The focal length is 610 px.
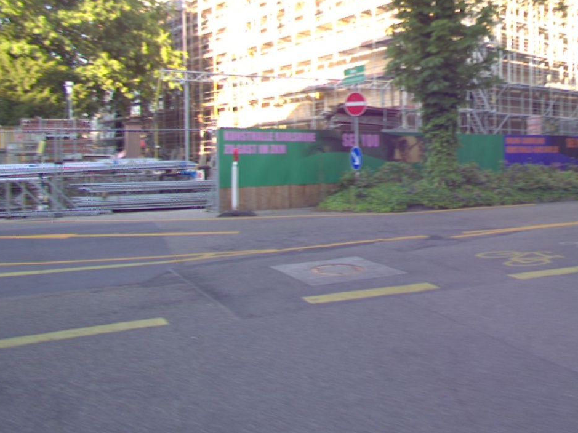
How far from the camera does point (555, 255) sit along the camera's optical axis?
8505 millimetres

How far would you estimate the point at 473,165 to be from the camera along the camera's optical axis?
16658 mm

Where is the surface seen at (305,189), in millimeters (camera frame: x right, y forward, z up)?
(470, 16752, 717)

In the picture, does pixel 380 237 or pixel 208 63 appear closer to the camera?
pixel 380 237

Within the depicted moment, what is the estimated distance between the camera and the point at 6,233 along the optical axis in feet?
41.3

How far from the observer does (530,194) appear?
1621 cm

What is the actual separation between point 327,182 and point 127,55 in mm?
33139

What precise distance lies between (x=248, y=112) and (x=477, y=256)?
44.1 meters

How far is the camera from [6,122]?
128 ft

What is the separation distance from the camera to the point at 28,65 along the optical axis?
4016 centimetres

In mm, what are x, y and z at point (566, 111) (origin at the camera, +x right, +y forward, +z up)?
(21192, 43950, 7745)

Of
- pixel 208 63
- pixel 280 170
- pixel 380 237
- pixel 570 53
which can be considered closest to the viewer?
pixel 380 237

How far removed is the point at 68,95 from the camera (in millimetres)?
36239

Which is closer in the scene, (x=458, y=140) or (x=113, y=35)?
(x=458, y=140)

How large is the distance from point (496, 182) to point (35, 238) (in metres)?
11.4

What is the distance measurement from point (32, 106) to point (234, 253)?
1389 inches

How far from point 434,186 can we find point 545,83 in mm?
33768

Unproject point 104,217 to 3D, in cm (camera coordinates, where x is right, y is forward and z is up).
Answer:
(-419, 1530, 1)

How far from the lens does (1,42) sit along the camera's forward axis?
40409 mm

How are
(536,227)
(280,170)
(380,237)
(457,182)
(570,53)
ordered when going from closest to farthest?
(380,237), (536,227), (457,182), (280,170), (570,53)

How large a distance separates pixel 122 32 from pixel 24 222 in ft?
118

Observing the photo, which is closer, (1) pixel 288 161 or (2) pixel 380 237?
(2) pixel 380 237

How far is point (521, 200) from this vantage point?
52.1 ft
